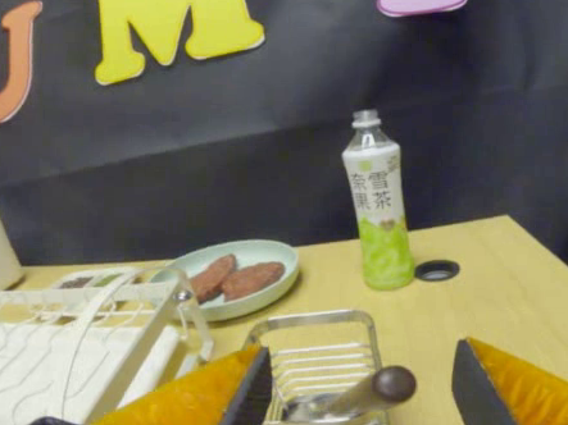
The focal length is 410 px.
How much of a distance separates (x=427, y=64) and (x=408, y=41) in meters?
0.06

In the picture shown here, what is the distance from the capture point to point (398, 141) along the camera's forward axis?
66.0cm

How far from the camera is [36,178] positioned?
775 millimetres

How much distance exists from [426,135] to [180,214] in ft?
1.53

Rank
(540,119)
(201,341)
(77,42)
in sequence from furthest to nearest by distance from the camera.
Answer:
(77,42), (540,119), (201,341)

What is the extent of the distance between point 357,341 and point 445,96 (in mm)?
495

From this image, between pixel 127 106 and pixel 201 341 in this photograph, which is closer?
pixel 201 341

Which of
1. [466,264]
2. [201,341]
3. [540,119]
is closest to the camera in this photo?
[201,341]

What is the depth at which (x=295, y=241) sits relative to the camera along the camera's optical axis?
73.2 cm

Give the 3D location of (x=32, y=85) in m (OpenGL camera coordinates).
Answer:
(-0.559, 0.292, -0.724)

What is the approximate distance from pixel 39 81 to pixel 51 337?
622 millimetres

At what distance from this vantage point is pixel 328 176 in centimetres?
69.3

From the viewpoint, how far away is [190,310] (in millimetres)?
371

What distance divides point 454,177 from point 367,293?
348 millimetres

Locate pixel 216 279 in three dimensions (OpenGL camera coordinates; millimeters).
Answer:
(-87, -96, -508)

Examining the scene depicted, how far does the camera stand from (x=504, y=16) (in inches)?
22.22

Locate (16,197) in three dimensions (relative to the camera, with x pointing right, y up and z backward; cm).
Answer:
(-62.2, 2.5, -79.5)

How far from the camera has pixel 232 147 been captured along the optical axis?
70.4 cm

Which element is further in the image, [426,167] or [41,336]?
[426,167]

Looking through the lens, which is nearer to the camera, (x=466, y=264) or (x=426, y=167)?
(x=466, y=264)

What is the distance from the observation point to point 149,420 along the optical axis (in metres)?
0.10

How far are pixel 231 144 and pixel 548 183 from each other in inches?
22.42

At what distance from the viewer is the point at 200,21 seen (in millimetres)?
658
